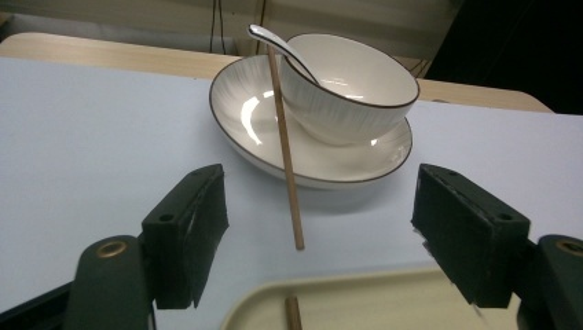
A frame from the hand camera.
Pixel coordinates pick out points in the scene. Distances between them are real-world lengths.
What's the straight distance from the spot at (422, 124) over to the spot at (448, 161)?
roughly 2.3 in
At what distance from the camera does the spot at (304, 213) appear?
roughly 8.6 in
What's the range from the camera to the spot at (448, 161)?
roughly 12.0 in
Farther one, the spot at (422, 124) or the spot at (347, 256)?
the spot at (422, 124)
For this photo, is the spot at (165, 25) or the spot at (406, 249) closer to the camera?
the spot at (406, 249)
How much distance separates the camera from the spot at (32, 194)?
roughly 7.1 in
Work out how far the spot at (165, 25) is from the spot at (406, 249).
roughly 54.2 in
